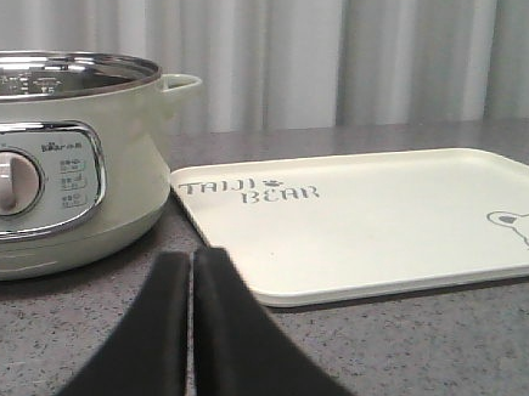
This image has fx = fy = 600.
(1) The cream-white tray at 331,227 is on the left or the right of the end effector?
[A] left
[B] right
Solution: [B]
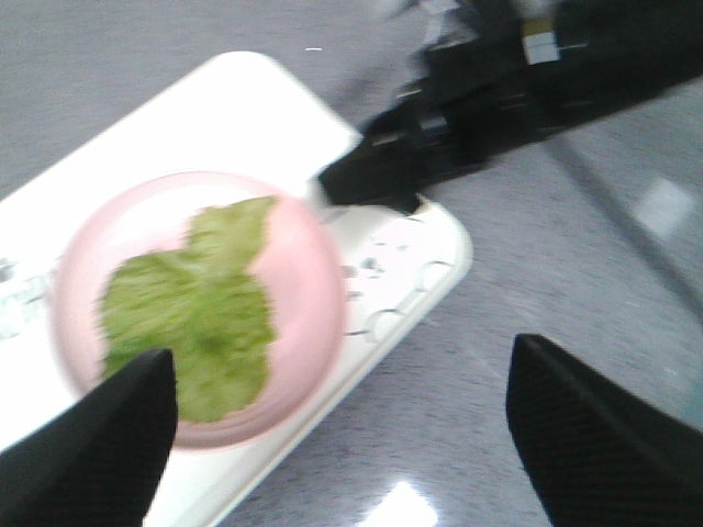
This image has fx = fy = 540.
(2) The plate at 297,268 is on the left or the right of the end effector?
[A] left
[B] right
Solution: [A]
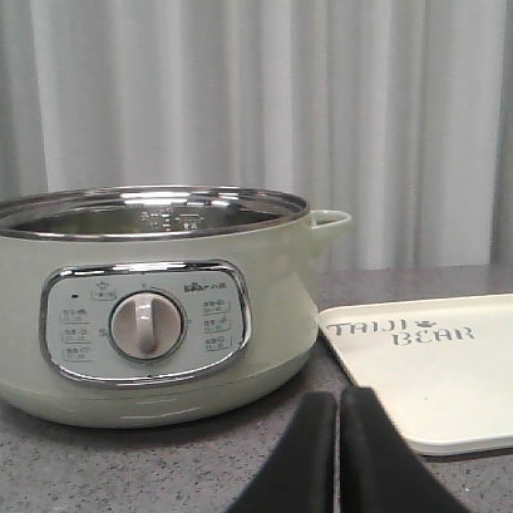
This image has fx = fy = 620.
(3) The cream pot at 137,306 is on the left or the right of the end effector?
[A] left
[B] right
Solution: [A]
